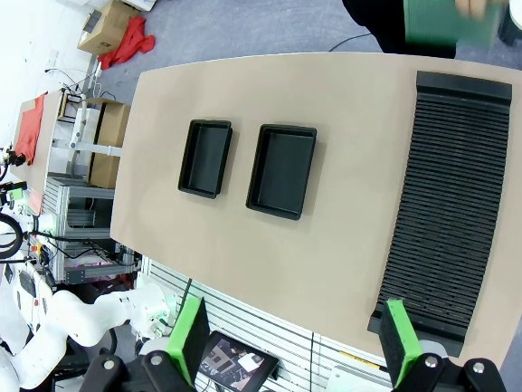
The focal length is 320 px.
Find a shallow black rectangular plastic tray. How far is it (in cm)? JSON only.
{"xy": [284, 151], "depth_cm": 69.5}
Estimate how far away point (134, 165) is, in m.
0.969
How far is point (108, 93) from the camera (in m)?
2.641
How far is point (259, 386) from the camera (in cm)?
78.3
